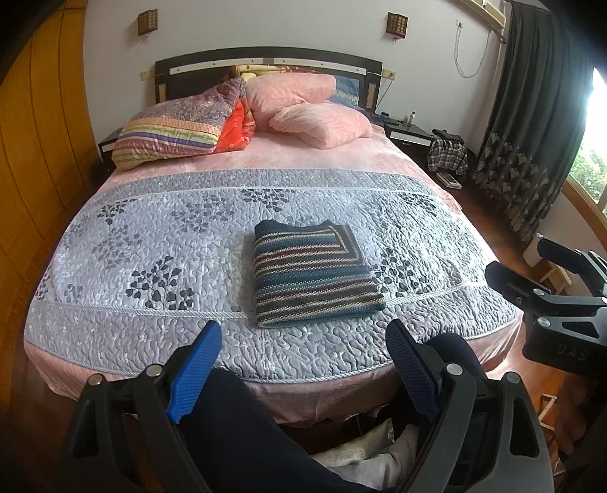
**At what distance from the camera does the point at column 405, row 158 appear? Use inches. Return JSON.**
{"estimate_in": 48.0}

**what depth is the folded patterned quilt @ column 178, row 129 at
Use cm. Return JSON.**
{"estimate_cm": 78.1}

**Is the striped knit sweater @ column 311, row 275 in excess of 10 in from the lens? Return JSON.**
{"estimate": true}

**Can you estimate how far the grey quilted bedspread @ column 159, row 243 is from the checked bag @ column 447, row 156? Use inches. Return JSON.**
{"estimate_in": 103.2}

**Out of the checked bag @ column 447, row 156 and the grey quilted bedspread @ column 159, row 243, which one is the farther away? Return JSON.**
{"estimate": "checked bag"}

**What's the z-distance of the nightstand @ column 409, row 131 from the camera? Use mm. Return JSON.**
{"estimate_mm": 1724}

